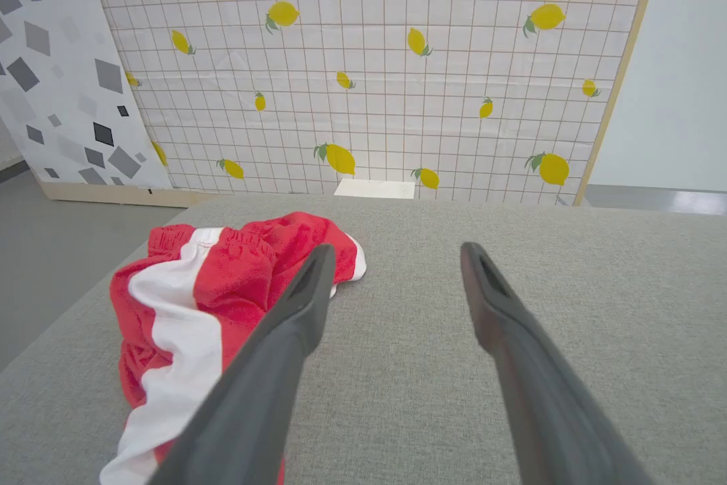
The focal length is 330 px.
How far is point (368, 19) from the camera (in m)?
0.74
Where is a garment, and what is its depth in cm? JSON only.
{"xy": [195, 294], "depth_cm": 19.5}
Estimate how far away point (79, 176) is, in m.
1.10
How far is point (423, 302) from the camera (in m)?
0.28
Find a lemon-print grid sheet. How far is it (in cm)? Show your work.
Position in the image: (443, 86)
Edges: (137, 102), (606, 102)
Size in pixels = 606 - 137 = 469 px
Real size ≈ 123.7 cm
Depth = focal length · real size / size in pixels = 330 · 123.7 / 469 = 87.0 cm
